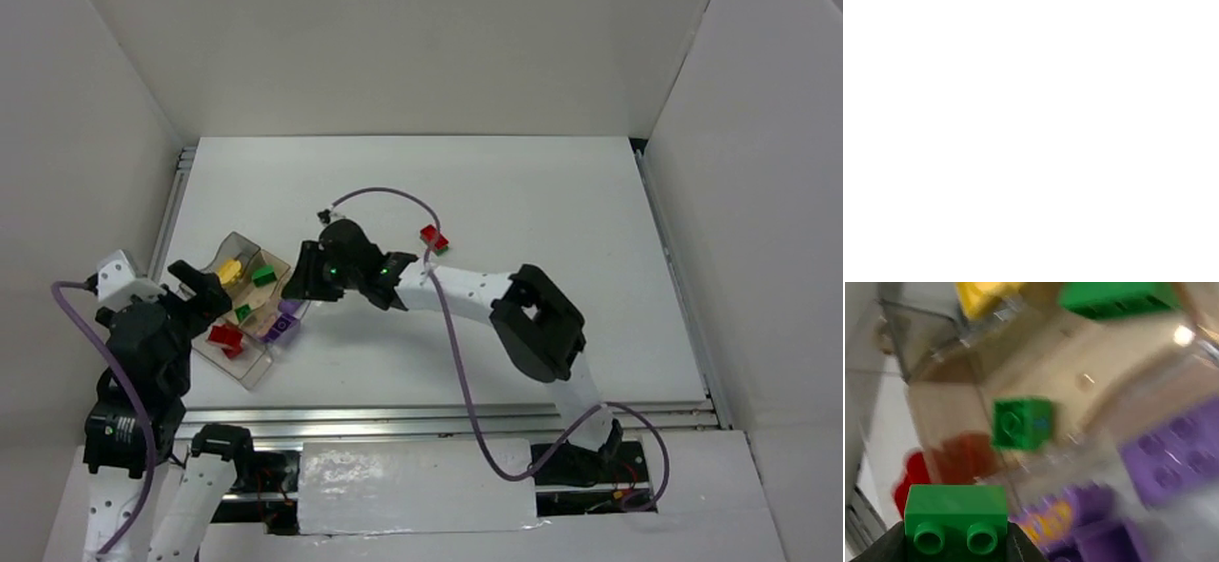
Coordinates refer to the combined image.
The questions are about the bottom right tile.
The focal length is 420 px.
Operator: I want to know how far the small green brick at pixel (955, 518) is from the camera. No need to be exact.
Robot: 12 cm
